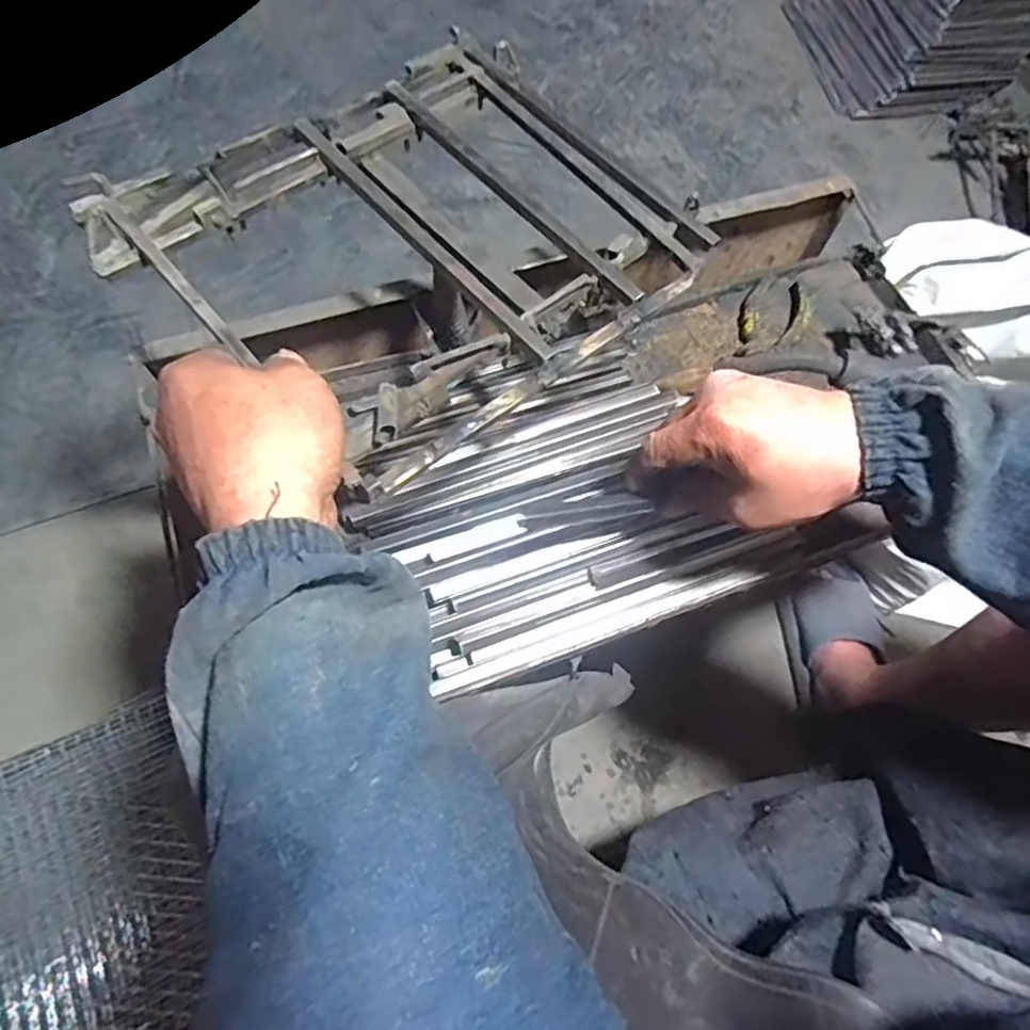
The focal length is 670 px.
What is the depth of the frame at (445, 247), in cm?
41.6
